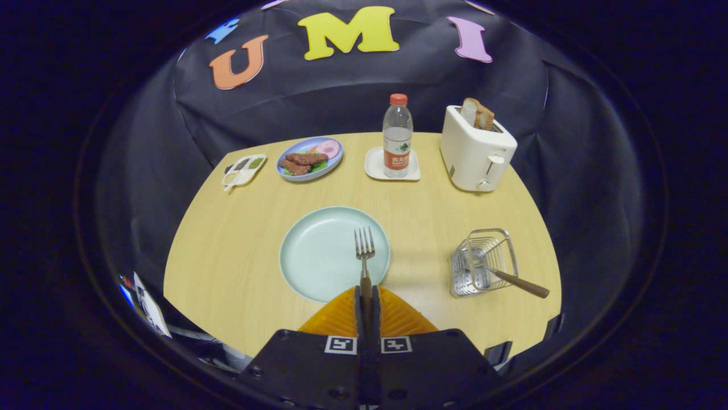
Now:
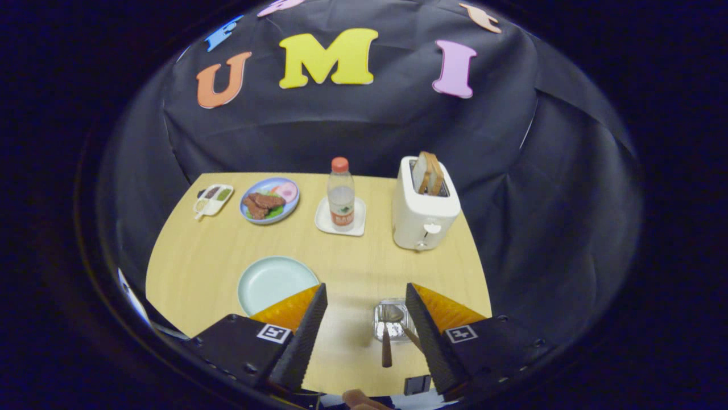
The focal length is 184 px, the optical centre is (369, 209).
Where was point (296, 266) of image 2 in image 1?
[352, 216]
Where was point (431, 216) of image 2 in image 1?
[494, 146]
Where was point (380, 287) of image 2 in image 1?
[449, 234]
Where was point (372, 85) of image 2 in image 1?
[399, 52]
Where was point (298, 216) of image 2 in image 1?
[344, 169]
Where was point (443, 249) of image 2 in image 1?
[501, 194]
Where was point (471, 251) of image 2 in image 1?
[524, 197]
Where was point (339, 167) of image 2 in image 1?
[397, 100]
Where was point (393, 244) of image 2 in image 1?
[453, 187]
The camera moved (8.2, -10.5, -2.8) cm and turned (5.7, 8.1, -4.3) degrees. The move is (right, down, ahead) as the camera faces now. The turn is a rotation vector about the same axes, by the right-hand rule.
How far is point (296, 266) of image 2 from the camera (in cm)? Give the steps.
In image 1: (352, 216)
Lens distortion: too large to triangulate
Depth ≈ 38.1 cm
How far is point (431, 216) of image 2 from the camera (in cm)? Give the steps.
In image 1: (494, 146)
Lens distortion: too large to triangulate
Depth ≈ 33.7 cm
